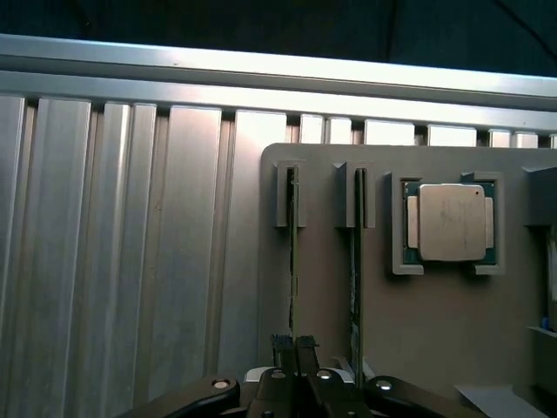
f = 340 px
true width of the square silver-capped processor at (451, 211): 0.038 metres
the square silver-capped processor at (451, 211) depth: 0.188 metres
